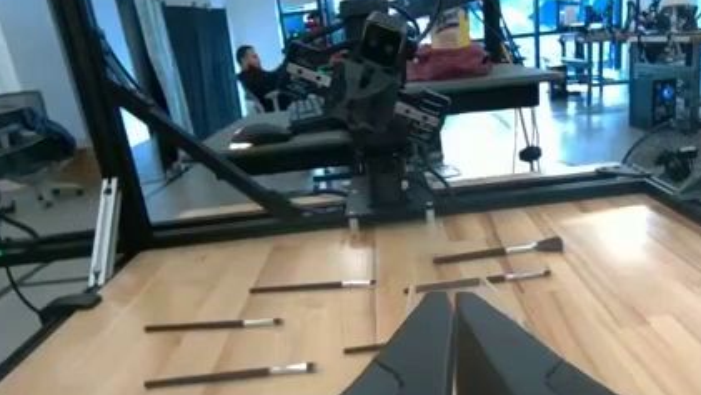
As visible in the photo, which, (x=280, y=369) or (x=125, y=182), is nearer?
(x=280, y=369)

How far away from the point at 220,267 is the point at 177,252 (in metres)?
0.11

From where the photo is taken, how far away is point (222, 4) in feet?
16.17

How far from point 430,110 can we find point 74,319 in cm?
44.7

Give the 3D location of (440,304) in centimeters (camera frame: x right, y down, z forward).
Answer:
(1.7, 1.9, 9.7)

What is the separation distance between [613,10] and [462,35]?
13.174 feet

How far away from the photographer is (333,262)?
64.6 cm

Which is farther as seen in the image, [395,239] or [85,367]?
[395,239]

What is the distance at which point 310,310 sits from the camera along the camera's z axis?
538 millimetres

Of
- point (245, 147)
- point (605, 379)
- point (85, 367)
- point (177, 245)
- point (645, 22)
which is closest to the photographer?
point (605, 379)

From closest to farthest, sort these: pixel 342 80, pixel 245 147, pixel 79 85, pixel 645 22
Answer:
1. pixel 342 80
2. pixel 79 85
3. pixel 245 147
4. pixel 645 22

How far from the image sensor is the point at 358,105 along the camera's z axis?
20.90 inches

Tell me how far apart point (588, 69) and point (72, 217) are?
4.33m

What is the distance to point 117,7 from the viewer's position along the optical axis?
464.0 cm

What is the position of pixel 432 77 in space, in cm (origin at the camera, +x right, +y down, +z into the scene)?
(18.2, -26.2, 118.8)

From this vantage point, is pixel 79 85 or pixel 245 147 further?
pixel 245 147

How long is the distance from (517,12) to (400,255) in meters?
4.49

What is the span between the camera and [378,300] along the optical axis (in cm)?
54.0

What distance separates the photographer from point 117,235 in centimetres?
76.3

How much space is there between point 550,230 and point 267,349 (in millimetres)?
375

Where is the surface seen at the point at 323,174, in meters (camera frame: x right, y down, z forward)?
(-0.050, -0.046, 1.102)

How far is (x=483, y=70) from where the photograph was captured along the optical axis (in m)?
1.16

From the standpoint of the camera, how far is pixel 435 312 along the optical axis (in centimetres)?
9.2
